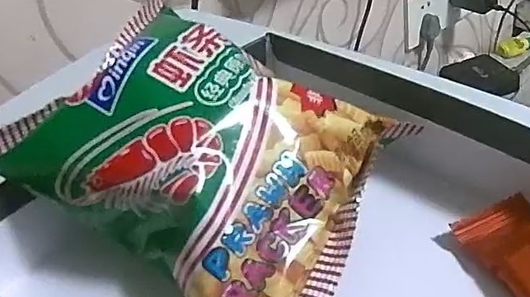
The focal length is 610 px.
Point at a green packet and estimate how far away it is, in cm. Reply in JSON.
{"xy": [227, 174], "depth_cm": 18.9}
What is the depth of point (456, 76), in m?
0.95
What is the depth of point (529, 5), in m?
1.08
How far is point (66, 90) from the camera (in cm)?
35.2
